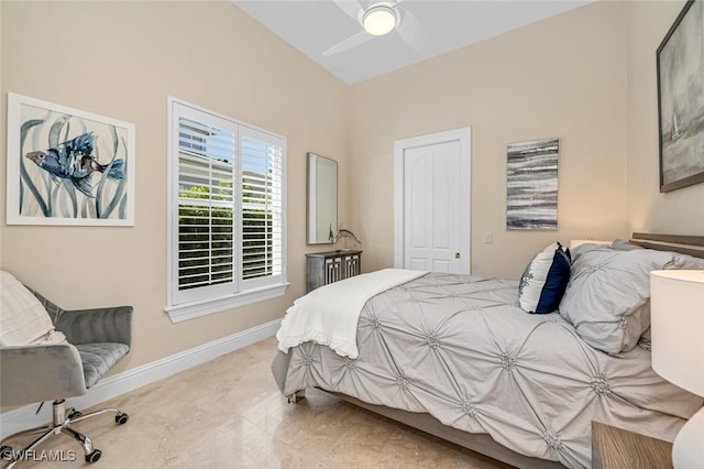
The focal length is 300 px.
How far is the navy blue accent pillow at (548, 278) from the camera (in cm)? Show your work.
Edge pixels: (559, 242), (531, 313)
Real size: about 39.9 cm
Apparent size = sqrt((559 - 531)^2 + (313 - 242)^2) = 76 px
Distance from the camera = focal length * real size / apparent size = 300 * 39.9 / 76 = 157.5 cm
